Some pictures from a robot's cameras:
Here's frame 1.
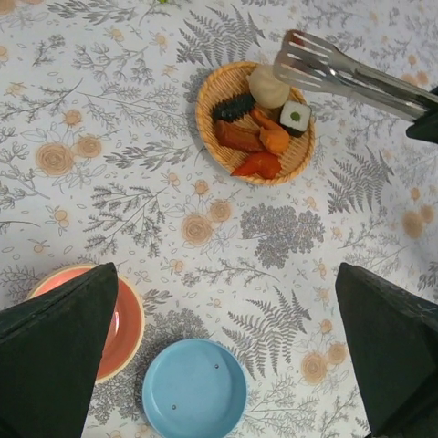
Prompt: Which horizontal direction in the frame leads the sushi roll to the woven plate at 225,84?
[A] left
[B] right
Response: [A] left

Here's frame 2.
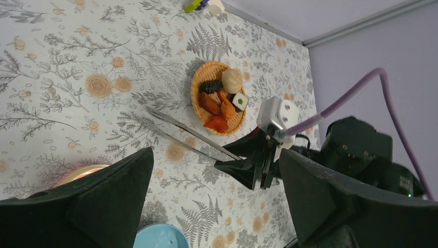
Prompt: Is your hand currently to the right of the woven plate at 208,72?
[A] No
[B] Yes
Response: [B] Yes

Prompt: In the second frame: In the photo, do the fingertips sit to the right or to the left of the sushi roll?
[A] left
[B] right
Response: [A] left

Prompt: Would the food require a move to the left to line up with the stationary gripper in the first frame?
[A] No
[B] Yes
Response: [B] Yes

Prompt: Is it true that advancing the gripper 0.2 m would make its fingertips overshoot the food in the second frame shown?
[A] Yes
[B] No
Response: [B] No

